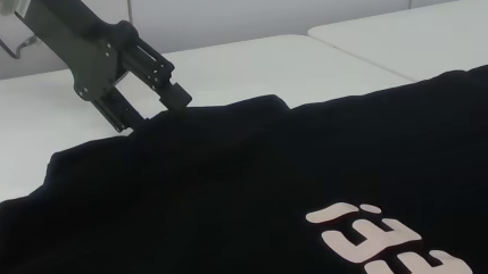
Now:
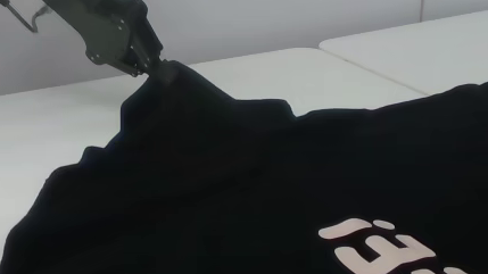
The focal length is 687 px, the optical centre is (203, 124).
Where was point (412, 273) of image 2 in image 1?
[398, 256]
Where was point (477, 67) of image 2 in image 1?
[464, 52]
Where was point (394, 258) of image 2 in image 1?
[380, 241]
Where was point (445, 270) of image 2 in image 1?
[431, 252]
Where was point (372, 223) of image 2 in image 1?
[359, 207]
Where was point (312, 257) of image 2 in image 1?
[299, 240]
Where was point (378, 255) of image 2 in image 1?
[364, 238]
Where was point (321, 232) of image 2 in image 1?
[308, 216]
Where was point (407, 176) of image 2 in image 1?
[395, 161]
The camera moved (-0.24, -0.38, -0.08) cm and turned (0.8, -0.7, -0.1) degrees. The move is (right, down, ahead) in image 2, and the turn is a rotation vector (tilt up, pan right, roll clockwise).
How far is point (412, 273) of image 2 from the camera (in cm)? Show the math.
In image 1: (398, 256)
Lens distortion: small
Without the rotation = (398, 256) rotated by (-0.8, 0.7, 0.1) degrees = (407, 267)
Disparity in y = 267 − 273 = -6 px, too small to triangulate
Depth by eye ≈ 40.4 cm
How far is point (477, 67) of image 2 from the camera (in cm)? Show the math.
In image 1: (464, 52)
Lens distortion: small
Without the rotation = (464, 52) rotated by (-0.8, 0.7, 0.1) degrees = (473, 62)
Disparity in y = 62 − 67 = -5 px, too small to triangulate
Depth by eye ≈ 75.2 cm
